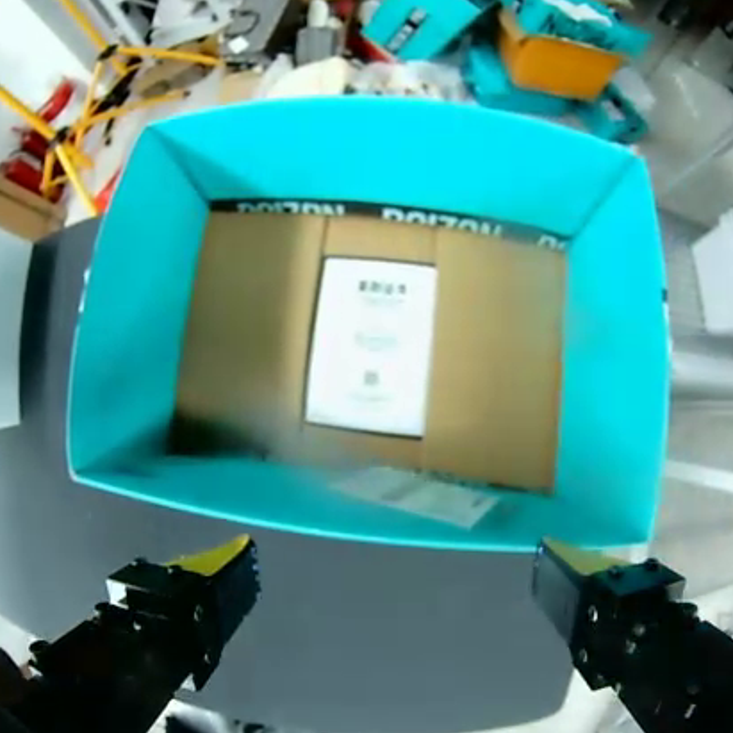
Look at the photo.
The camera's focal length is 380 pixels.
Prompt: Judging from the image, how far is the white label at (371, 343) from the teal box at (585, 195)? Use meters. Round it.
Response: 0.24 m.

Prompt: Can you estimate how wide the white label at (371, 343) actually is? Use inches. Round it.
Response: 4 in.

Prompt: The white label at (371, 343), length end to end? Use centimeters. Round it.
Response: 16 cm.

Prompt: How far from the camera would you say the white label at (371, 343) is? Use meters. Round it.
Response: 0.34 m.

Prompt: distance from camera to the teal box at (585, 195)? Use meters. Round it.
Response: 0.26 m.

